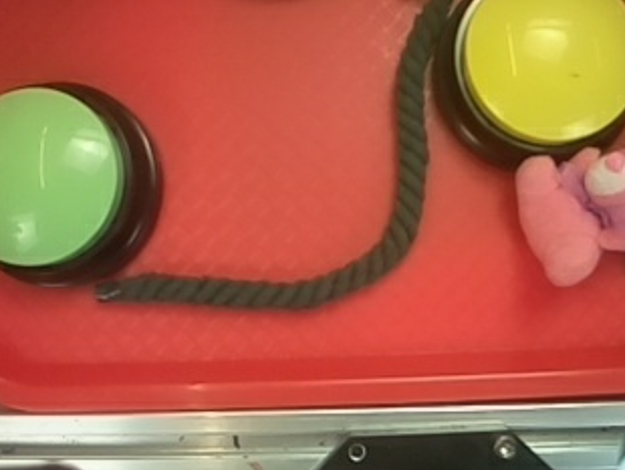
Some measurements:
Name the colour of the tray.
Bright red
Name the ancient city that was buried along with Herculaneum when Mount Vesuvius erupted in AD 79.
Pompeii was buried along with Herculaneum in that eruption.
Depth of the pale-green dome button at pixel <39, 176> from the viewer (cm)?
I'd say 26.5cm.
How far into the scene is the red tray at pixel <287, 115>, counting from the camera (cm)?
Around 29.4cm.
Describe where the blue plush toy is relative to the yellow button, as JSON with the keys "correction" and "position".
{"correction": "The plush toy is pink, not blue", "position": "below the yellow button, at the right edge of the photo"}
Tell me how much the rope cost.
The photo can't show what the rope cost, so I can't tell.
